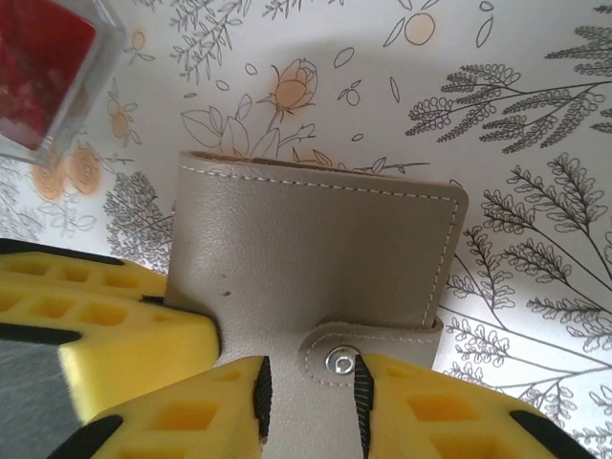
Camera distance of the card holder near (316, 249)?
About 3.9 inches.
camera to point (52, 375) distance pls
About 3.0 inches.
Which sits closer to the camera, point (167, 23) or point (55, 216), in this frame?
Point (167, 23).
